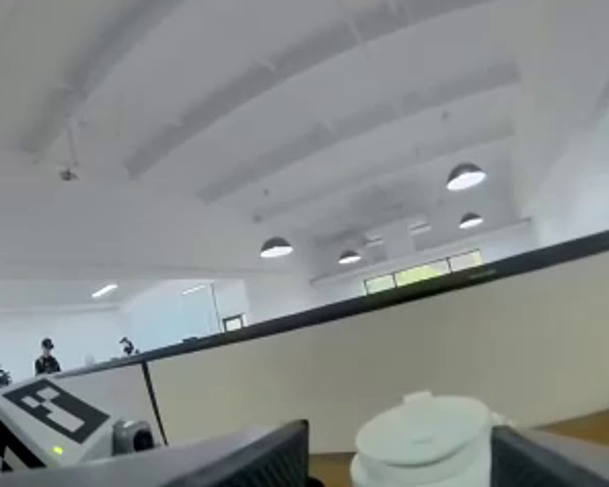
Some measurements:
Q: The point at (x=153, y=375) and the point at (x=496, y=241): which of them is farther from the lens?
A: The point at (x=496, y=241).
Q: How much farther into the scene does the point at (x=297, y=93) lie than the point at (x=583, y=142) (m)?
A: ~1.27 m.
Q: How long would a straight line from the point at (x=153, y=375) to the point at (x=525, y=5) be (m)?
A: ~4.19 m.
